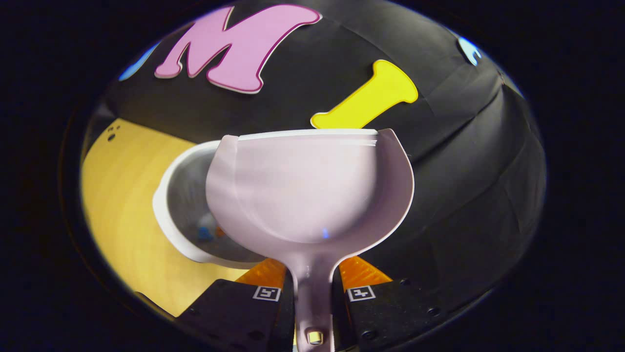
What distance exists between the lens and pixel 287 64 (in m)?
0.285

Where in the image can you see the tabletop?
[117,195]

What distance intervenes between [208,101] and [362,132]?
45.6 cm

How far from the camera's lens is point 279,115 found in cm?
43.1

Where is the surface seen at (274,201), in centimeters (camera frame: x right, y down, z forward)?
(-4.1, 2.6, 15.7)

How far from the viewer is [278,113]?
42.3cm

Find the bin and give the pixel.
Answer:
(166,220)

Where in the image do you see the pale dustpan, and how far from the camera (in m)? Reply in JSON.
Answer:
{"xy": [307, 195], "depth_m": 0.159}

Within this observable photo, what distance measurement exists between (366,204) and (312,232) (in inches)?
2.56

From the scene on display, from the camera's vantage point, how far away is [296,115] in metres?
0.436

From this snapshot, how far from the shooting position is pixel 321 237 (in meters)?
0.143

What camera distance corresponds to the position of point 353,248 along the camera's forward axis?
0.116m

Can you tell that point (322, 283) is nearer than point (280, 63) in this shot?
Yes

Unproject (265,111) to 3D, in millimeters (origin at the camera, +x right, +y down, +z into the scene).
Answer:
(-142, -231, 412)

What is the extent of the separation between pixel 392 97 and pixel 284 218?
1.503 ft

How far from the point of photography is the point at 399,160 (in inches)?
5.85

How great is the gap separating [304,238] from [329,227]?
0.028m

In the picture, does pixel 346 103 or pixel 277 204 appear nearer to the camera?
pixel 277 204

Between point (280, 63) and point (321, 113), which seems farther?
point (321, 113)

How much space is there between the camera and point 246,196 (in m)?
0.158
